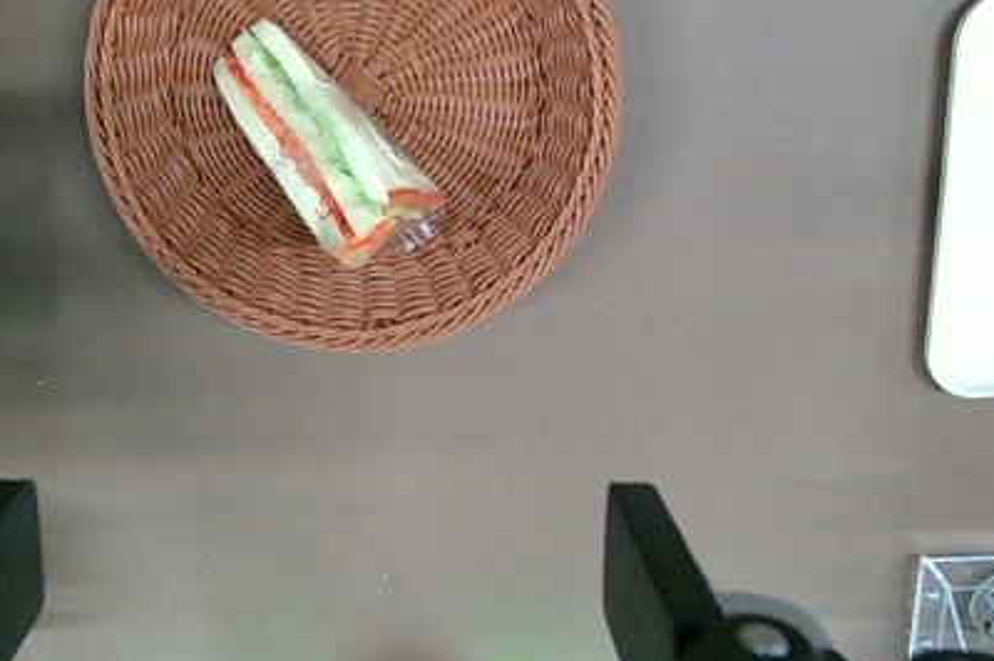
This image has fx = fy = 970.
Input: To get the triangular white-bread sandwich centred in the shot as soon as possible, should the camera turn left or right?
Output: Left
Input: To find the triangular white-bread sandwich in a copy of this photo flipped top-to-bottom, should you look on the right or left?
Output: Left
